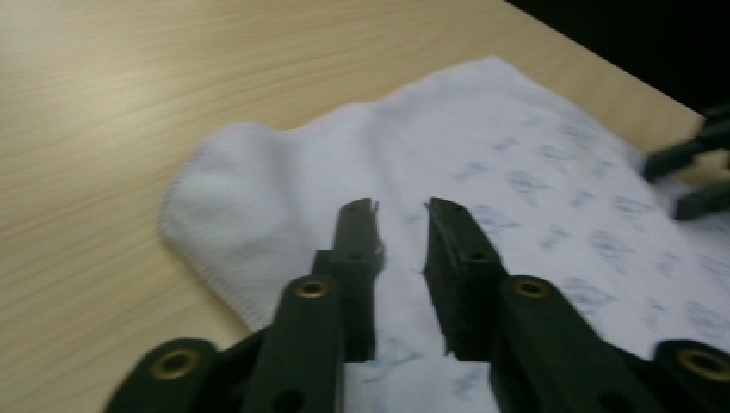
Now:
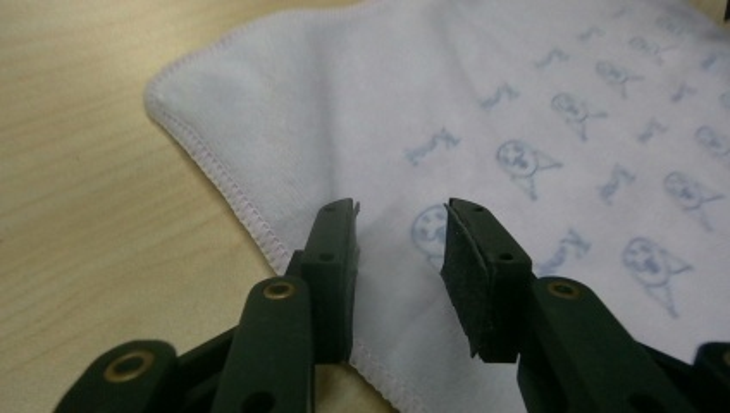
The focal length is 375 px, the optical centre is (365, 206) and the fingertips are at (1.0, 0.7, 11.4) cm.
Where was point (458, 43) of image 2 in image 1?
[389, 157]
